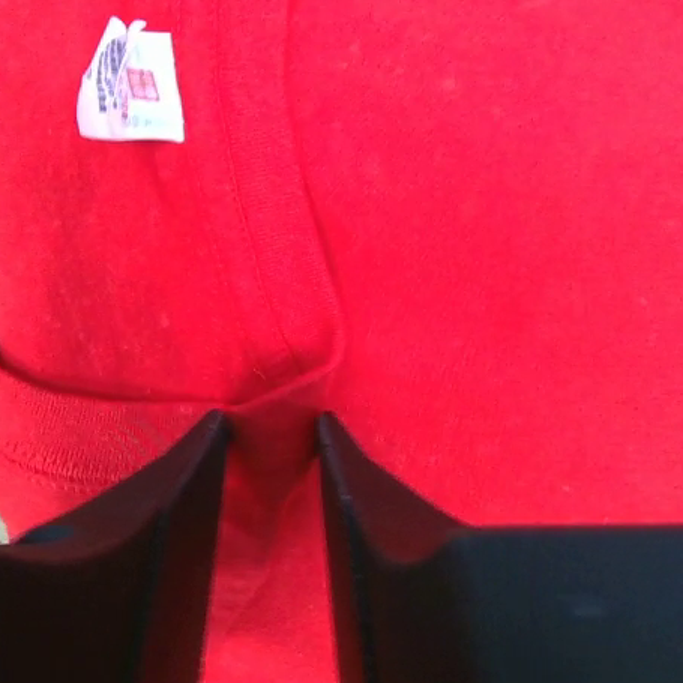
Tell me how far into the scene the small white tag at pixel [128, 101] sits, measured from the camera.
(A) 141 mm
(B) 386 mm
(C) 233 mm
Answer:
A
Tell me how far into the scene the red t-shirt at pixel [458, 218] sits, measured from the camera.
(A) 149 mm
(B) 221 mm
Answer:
A
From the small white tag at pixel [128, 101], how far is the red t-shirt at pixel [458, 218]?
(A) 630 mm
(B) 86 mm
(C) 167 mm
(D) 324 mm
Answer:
B
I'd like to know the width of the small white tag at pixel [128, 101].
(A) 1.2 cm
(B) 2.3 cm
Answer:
B
